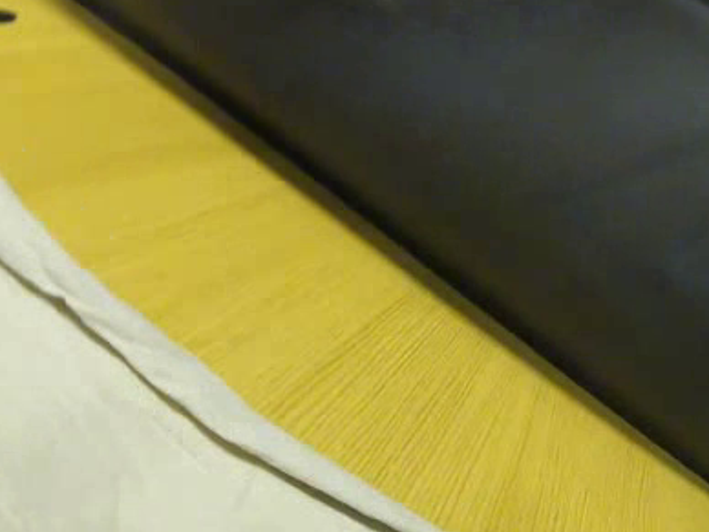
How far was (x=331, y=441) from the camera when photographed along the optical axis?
0.925 ft

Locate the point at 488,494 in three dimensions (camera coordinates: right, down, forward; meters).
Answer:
(0.071, 0.146, 0.301)

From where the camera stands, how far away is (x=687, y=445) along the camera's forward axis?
0.435 metres

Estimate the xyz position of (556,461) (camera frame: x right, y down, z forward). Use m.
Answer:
(0.134, 0.152, 0.360)

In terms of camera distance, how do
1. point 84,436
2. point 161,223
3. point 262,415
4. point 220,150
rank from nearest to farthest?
point 84,436
point 262,415
point 161,223
point 220,150

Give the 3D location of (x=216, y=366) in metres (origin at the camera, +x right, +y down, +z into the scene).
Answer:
(-0.072, 0.054, 0.287)

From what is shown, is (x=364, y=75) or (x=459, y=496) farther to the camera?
(x=364, y=75)

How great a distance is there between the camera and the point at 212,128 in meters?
0.524

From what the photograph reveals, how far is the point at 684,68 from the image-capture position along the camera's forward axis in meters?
0.315

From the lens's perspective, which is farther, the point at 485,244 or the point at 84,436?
the point at 485,244

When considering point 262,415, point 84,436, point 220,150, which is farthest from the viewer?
point 220,150

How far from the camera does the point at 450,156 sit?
1.394 feet

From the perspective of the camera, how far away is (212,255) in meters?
0.368

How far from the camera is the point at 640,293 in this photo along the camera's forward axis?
388 mm

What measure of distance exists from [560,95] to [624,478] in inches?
12.80

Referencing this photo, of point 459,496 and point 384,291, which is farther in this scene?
point 384,291

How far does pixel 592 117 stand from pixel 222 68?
351 millimetres

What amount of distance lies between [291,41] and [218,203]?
0.578 feet

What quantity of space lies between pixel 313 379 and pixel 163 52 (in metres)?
0.465

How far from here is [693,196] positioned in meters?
0.339

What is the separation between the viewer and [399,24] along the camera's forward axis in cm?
42.1

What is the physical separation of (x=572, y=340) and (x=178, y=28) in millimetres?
524

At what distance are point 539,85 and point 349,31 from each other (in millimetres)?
168
